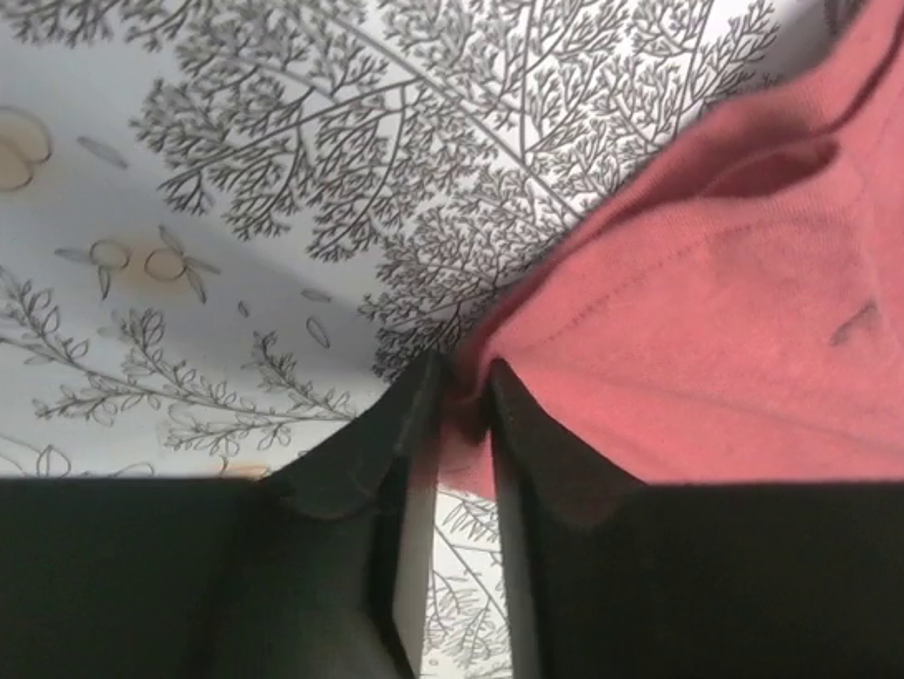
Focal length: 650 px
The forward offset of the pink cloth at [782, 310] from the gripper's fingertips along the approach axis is 0.7 inches.
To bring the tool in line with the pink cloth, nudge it right.
